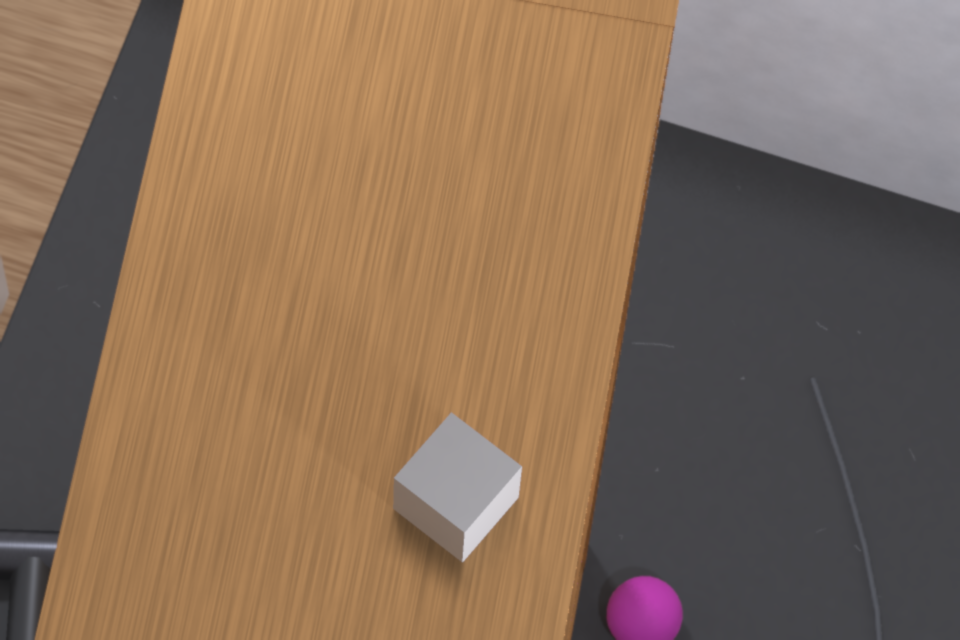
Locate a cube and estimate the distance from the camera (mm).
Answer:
[456,487], 1380 mm

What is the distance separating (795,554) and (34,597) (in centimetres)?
40.4

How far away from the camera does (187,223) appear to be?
4.761ft

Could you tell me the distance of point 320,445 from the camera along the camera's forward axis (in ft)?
4.66

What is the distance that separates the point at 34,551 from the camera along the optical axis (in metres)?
2.05

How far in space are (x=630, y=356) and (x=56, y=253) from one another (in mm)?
319

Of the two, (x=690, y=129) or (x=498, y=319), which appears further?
(x=690, y=129)

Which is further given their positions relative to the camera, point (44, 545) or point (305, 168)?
point (44, 545)

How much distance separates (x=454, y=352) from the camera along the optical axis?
4.707 feet

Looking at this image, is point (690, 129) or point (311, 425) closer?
point (311, 425)

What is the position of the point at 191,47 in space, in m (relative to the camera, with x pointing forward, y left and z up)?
(1.479, 0.109, 0.103)

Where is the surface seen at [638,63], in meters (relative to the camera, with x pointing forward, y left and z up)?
(1.482, -0.060, 0.097)

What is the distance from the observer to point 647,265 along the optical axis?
2.15 metres

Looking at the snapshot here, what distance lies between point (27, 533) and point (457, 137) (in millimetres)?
658

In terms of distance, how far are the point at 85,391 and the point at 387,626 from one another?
746mm

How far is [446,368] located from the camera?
1.43 metres

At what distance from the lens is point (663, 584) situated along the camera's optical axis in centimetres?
204.8

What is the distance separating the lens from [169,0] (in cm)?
220.6
